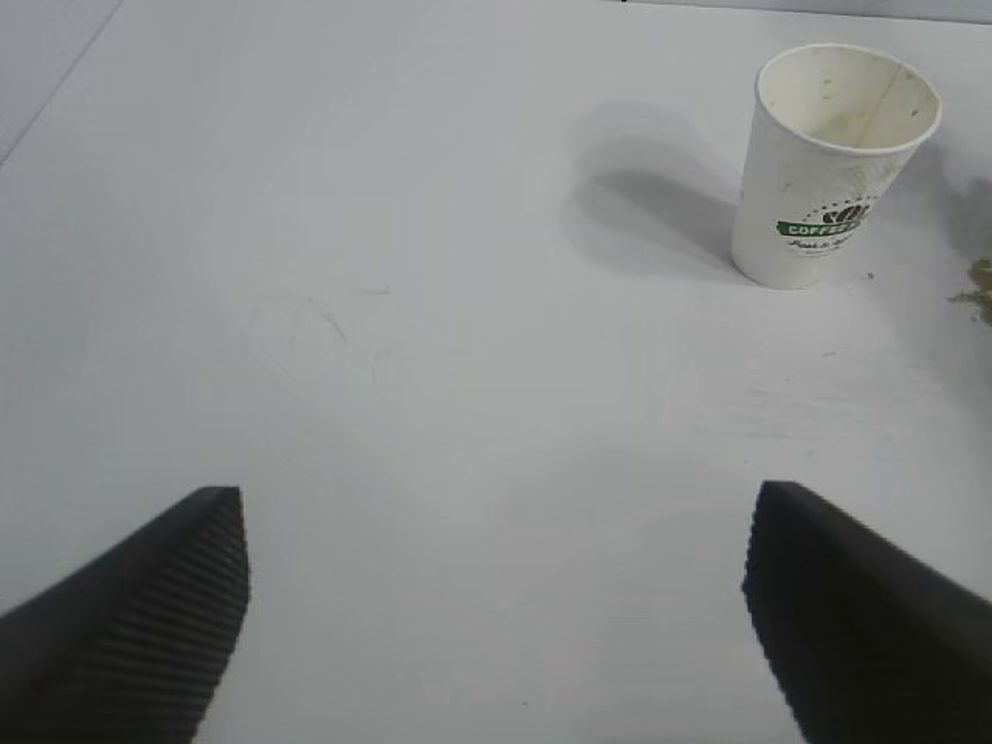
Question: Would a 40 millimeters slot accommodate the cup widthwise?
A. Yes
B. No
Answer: B

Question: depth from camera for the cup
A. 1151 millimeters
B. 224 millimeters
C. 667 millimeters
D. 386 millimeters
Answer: D

